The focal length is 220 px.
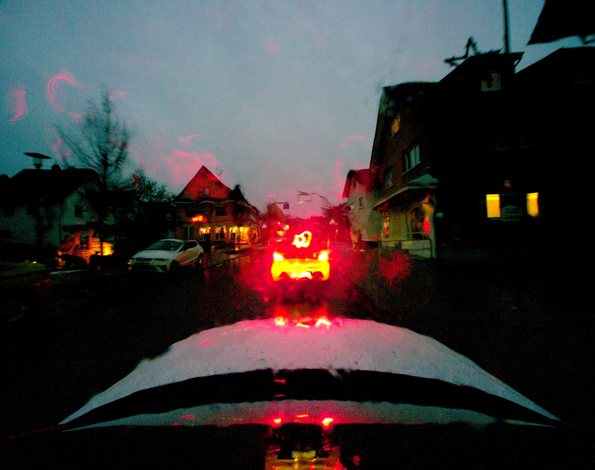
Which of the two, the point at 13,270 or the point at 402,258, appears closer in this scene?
the point at 13,270

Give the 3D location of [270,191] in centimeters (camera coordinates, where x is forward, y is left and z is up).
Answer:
(3068, 432, 571)

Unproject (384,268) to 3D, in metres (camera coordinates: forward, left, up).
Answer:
(8.60, -3.20, -1.35)

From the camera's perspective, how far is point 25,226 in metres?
25.5

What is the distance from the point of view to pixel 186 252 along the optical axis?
427 inches

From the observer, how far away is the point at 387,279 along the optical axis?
6.87m

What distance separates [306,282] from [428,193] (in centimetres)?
811

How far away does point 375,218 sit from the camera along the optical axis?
908 inches

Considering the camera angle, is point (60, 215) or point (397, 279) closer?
point (397, 279)

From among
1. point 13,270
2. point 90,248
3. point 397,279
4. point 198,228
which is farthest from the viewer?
point 198,228

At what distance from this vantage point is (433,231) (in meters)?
10.2

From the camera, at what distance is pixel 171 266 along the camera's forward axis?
9.59 meters

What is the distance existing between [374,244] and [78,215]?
36.5 metres

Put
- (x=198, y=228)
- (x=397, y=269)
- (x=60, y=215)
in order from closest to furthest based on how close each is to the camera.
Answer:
(x=397, y=269)
(x=60, y=215)
(x=198, y=228)

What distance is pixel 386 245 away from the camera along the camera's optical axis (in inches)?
688

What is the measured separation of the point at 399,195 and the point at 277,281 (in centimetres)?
909

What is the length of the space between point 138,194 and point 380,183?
16613 millimetres

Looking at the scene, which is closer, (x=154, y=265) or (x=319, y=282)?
(x=319, y=282)

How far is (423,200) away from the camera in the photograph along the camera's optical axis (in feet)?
36.8

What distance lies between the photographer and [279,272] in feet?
20.0

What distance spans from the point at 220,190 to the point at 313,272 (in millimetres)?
34498

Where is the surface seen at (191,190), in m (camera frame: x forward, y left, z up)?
(36.26, 17.88, 6.98)

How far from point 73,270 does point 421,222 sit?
14.2 metres
